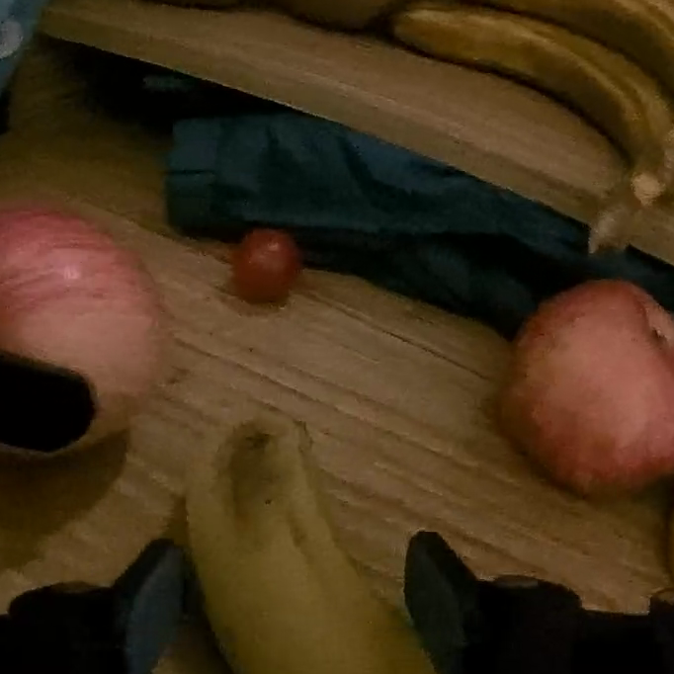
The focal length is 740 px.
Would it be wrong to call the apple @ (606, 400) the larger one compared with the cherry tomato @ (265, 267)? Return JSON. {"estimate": "no"}
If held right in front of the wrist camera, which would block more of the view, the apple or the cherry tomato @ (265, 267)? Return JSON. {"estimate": "the apple"}
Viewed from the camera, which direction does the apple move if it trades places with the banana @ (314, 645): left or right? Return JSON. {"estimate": "left"}
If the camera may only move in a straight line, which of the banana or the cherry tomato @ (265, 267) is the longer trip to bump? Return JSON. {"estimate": "the cherry tomato"}
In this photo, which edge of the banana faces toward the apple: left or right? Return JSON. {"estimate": "right"}
